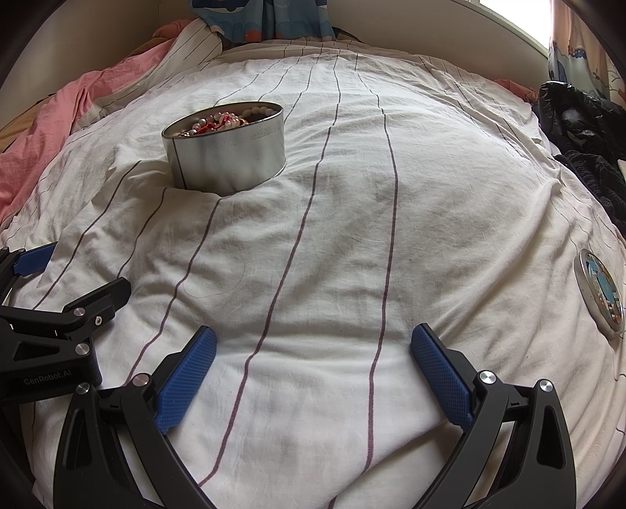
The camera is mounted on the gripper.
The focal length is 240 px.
camera depth of the surface at 164,107 (centimetres): 25
farthest of the surface at 129,362 and the surface at 336,170: surface at 336,170
the surface at 506,253 / the surface at 164,107 distance (centimetres): 43
camera range to the surface at 506,253 (centimetres): 12
the surface at 320,199 camera depth (centimetres): 15
more distant: the surface at 412,290 or the surface at 456,388: surface at 412,290
Euclidean distance the surface at 129,362 to the surface at 336,170 (centimetres): 17
